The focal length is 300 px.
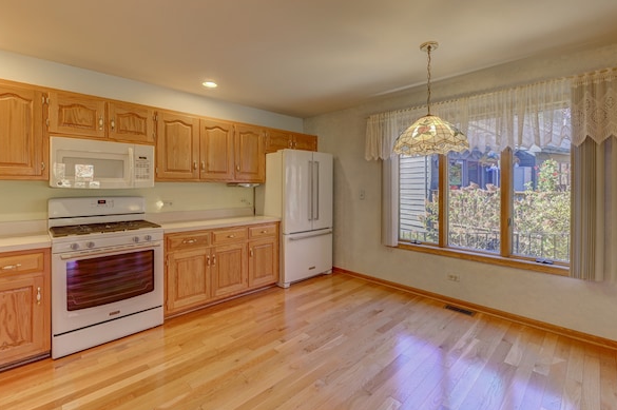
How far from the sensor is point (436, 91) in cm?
346

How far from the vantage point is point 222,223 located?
3.45 meters

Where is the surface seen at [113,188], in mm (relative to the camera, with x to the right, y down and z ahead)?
(-1869, -162, 2888)

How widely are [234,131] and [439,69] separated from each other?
241cm

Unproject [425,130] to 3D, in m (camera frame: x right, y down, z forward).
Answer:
(0.82, -0.52, 2.11)

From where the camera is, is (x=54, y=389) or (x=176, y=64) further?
(x=176, y=64)

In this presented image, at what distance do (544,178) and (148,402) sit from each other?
370 cm

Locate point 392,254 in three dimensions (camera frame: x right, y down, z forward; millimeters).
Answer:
(1114, 654, 4010)

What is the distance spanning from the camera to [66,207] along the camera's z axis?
282 centimetres

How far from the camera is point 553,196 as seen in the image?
284cm

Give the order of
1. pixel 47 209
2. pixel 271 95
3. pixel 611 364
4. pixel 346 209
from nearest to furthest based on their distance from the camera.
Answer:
pixel 611 364
pixel 47 209
pixel 271 95
pixel 346 209

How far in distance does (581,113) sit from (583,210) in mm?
807

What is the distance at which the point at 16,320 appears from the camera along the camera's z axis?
87.8 inches

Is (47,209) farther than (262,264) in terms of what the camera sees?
No

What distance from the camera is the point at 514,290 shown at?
3031 millimetres

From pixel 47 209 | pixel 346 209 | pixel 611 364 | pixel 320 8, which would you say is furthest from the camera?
pixel 346 209

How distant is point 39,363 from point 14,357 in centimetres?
16

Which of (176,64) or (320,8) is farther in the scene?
(176,64)

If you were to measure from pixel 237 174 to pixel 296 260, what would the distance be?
1395 millimetres

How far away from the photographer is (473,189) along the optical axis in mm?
3378

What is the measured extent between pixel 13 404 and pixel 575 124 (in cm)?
453

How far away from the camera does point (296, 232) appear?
4.11 m

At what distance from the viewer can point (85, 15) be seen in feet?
6.53
